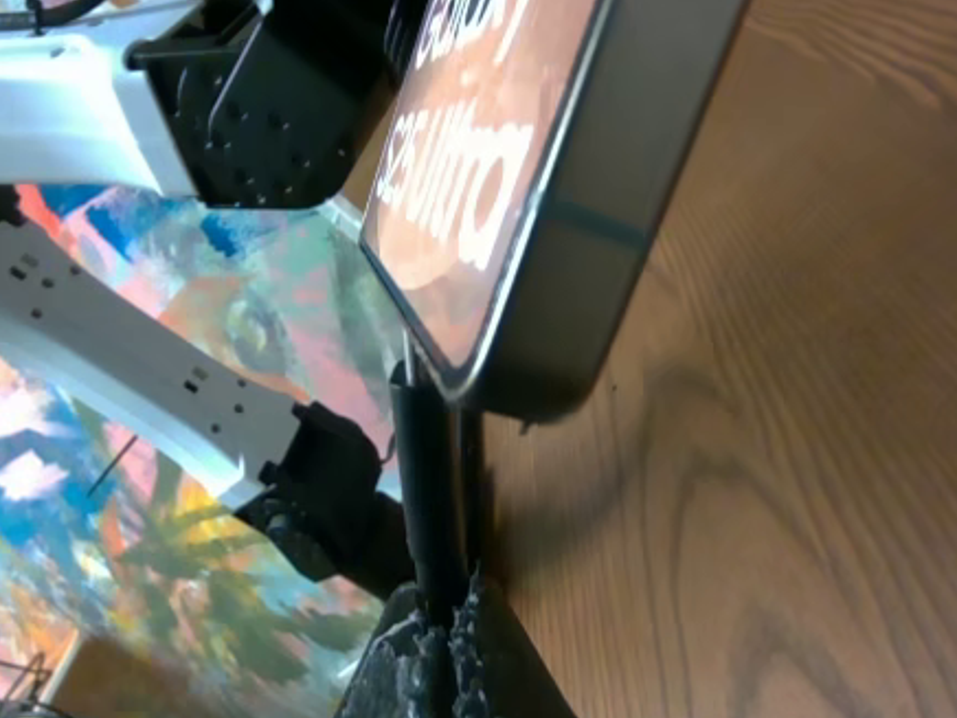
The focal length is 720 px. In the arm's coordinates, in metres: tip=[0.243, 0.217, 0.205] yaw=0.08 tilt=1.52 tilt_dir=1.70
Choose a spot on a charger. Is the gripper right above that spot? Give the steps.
Charger: at (420, 466)
Spot straight below the gripper: below the image
Gap right in the image ≈ 0.018 m
Gap up in the image ≈ 0.007 m
Image right, in the arm's axes = (cos(yaw), sin(yaw)) = (cos(0.08), sin(0.08)) = (0.997, 0.080)
Image up, in the arm's axes = (-sin(yaw), cos(yaw)) = (-0.080, 0.997)
Move = gap right × image right + gap up × image up = 0.018 × (0.997, 0.080) + 0.007 × (-0.080, 0.997) = (0.017, 0.008) m
New position = tip + move = (0.243, 0.217) + (0.017, 0.008) = (0.260, 0.225) m
Length of the move = √(0.017² + 0.008²) = 0.019 m
Lined up (within 0.02 m)? 0.019 < 0.02, so yes
